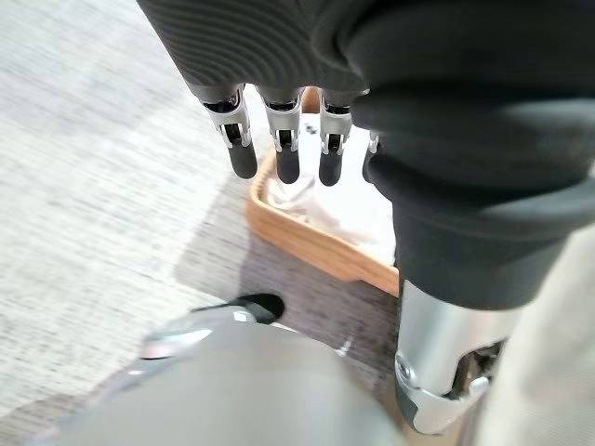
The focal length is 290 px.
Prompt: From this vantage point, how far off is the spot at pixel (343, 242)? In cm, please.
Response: Approximately 42.9 cm.

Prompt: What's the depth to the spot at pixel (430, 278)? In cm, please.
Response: Close to 6.4 cm.

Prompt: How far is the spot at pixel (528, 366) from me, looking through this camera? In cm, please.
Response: It's roughly 39.1 cm from the lens.

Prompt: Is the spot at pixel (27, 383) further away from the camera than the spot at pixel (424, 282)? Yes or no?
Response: yes

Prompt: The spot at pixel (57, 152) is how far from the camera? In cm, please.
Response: Around 56.3 cm.

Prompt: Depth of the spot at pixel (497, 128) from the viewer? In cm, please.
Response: Roughly 4.3 cm from the viewpoint.

